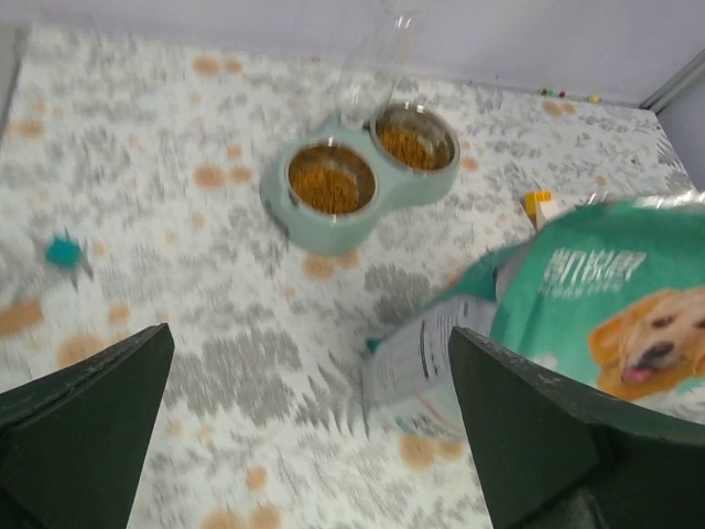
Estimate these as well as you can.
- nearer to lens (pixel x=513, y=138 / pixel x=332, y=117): Pixel x=332, y=117
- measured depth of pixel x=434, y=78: 82.9 centimetres
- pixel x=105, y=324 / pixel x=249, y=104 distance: 37.1 centimetres
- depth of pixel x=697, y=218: 25.2 centimetres
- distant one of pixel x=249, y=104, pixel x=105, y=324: Pixel x=249, y=104
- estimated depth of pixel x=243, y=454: 46.1 centimetres
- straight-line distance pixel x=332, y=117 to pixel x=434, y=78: 28.4 centimetres
